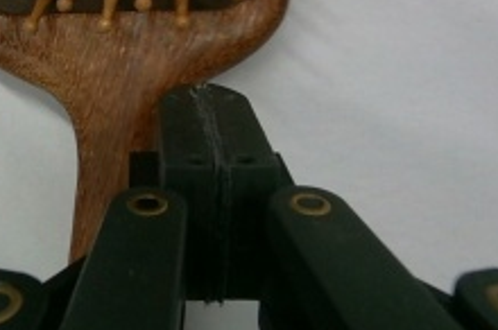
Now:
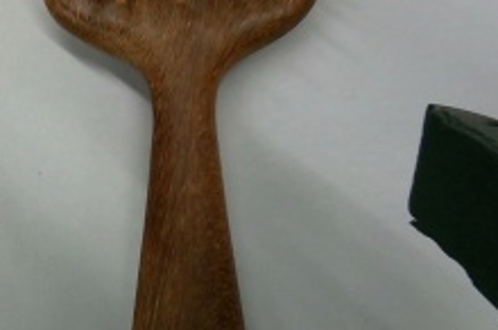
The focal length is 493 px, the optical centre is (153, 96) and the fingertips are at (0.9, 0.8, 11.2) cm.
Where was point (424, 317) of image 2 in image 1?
out of view
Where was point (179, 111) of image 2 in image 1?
[106, 161]
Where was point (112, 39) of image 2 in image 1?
[29, 67]
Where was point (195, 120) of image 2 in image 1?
[126, 173]
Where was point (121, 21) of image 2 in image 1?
[40, 45]
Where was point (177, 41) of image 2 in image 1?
[108, 72]
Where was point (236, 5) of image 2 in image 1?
[181, 27]
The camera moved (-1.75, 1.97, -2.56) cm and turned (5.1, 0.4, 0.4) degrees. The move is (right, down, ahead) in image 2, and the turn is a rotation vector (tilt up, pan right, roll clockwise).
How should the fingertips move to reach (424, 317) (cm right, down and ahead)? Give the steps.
In image 1: out of view, so can't triangulate
Depth by eye ~ 13.1 cm
Right of the camera ~ 7.3 cm
Down from the camera ~ 6.0 cm
Offset = (right, down, depth) - fingertips = (7.3, 6.0, 13.1) - (0.9, 0.8, 11.2) = (6.4, 5.2, 1.9) cm
Would the fingertips close on that exact spot? no
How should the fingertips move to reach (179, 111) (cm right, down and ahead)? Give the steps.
In image 1: (106, 161)
Lens distortion: small
With the camera's turn undone = (106, 161) rotated by (-5.1, -0.4, -0.4) degrees = (102, 207)
Disparity in y = 207 - 111 = 96 px
Pixels from centre = 207 - 96 = 111 px
Depth = (focal length * move down - pixels from centre * move ahead) / disparity = (493 * 1.97 - 111 * (-2.56)) / 96 = (971.21 - (-284.16)) / 96 = 1255.37 / 96 = 13.1 cm
Right of the camera = (x - centre x) * depth / focal length = (179 - 153) * 13.1 / 493 = 0.7 cm
Down from the camera = (y - centre y) * depth / focal length = (111 - 96) * 13.1 / 493 = 0.4 cm
Offset = (right, down, depth) - fingertips = (0.7, 0.4, 13.1) - (0.9, 0.8, 11.2) = (-0.2, -0.4, 1.9) cm
Would the fingertips close on that exact spot? no
